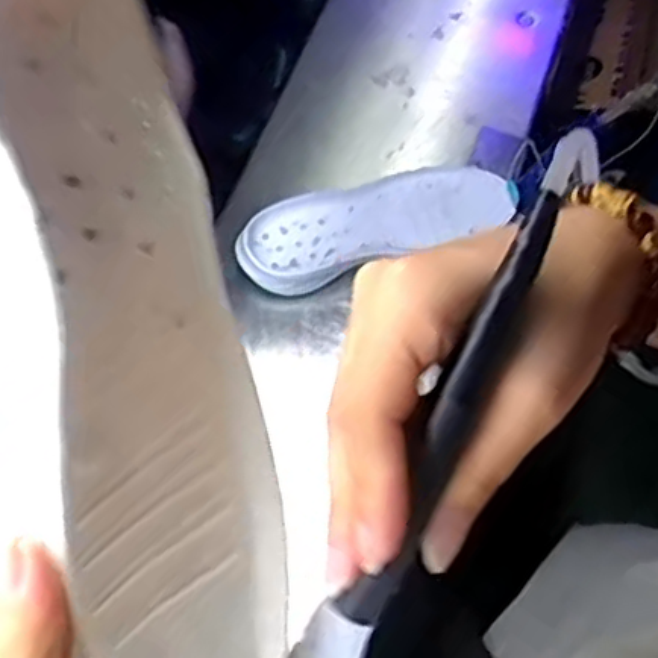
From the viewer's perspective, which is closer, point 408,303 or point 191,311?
point 408,303

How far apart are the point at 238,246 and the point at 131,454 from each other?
45.2 centimetres

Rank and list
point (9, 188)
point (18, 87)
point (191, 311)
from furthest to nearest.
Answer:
point (191, 311) → point (18, 87) → point (9, 188)

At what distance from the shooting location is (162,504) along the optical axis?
25.9 centimetres

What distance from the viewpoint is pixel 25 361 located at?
0.220 m

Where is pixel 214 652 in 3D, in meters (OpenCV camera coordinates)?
(-0.031, 0.088, 0.261)

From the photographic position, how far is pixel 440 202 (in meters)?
0.724

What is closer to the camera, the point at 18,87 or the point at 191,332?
the point at 18,87

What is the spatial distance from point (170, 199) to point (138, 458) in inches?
2.91

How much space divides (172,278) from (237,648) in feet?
0.350

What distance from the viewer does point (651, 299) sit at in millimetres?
265

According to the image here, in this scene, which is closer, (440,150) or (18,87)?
(18,87)

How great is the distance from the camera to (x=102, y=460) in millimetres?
242

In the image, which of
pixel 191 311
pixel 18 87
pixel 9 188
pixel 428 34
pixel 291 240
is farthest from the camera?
pixel 428 34

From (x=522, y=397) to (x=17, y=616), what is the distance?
0.430 feet

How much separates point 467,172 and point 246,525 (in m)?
0.502

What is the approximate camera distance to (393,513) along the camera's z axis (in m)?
0.233

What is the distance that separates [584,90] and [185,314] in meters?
0.749

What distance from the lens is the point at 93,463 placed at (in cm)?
23.8

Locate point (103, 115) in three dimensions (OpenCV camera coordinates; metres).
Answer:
(-0.065, -0.061, 0.254)

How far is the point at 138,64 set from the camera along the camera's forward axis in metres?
0.255

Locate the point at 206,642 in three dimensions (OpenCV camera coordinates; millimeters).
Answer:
(-33, 85, 261)

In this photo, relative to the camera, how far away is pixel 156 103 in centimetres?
25.9
